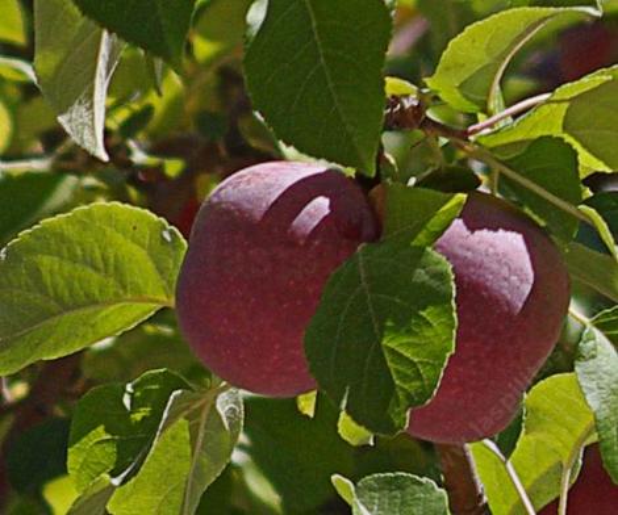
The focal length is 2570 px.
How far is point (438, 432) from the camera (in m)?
0.783
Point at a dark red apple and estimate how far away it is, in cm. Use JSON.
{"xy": [493, 319], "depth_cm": 77.0}
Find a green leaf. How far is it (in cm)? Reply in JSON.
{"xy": [383, 333], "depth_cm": 75.6}
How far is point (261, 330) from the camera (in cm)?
76.8
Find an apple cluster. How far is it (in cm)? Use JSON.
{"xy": [304, 248], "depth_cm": 76.7}
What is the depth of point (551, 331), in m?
0.786
